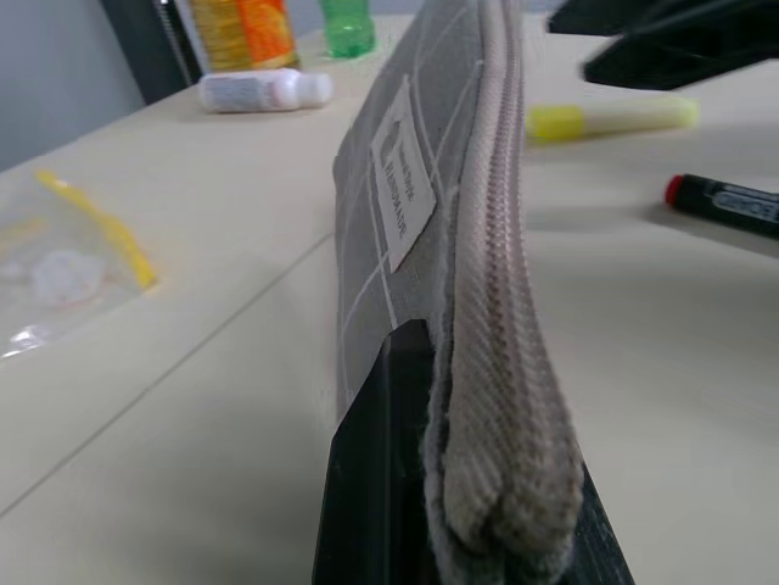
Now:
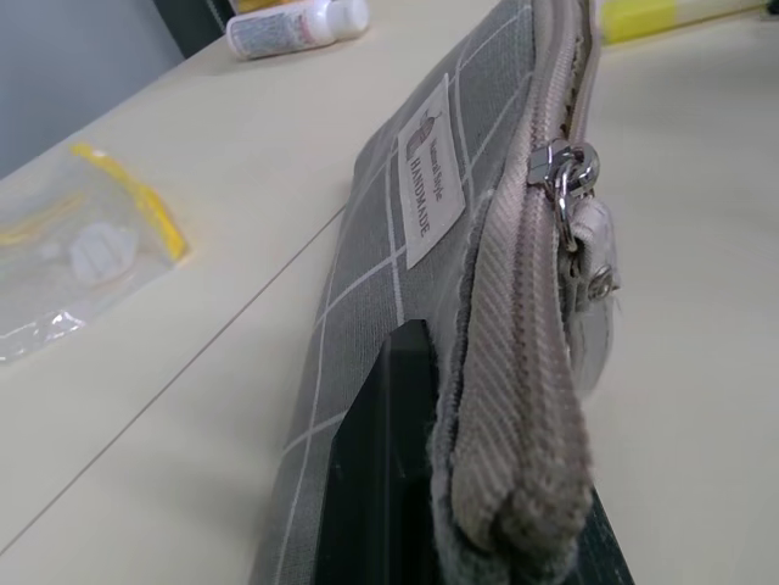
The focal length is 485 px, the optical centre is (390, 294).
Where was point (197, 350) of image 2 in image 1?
[166, 371]
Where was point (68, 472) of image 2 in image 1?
[29, 479]
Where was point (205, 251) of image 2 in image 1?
[173, 283]
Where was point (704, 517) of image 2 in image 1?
hidden
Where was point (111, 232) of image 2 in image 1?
[77, 258]
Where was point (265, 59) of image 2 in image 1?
[233, 114]
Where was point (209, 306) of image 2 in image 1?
[178, 332]
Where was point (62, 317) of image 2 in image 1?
[21, 335]
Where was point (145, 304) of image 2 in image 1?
[111, 327]
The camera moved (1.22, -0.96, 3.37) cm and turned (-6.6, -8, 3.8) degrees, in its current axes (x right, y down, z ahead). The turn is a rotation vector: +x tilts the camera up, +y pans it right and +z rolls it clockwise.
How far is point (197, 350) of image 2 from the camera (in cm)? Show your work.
In image 1: (166, 371)
Lens distortion: small
Without the rotation = (166, 371) rotated by (6.6, 8, -3.8) degrees = (249, 324)
Disparity in x = 249 - 197 = 52 px
Pixels from centre = 249 - 390 = -141 px
Depth = (focal length × move right - pixels from centre × move ahead) / disparity = (485 × 1.22 - (-141) × 3.37) / 52 = (591.7 - (-475.17)) / 52 = 1066.87 / 52 = 20.5 cm
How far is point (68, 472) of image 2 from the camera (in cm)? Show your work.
In image 1: (29, 479)
Lens distortion: small
Without the rotation = (29, 479) rotated by (6.6, 8, -3.8) degrees = (145, 423)
Disparity in x = 145 - 68 = 77 px
Pixels from centre = 145 - 390 = -245 px
Depth = (focal length × move right - pixels from centre × move ahead) / disparity = (485 × 1.22 - (-245) × 3.37) / 77 = (591.7 - (-825.65)) / 77 = 1417.35 / 77 = 18.4 cm
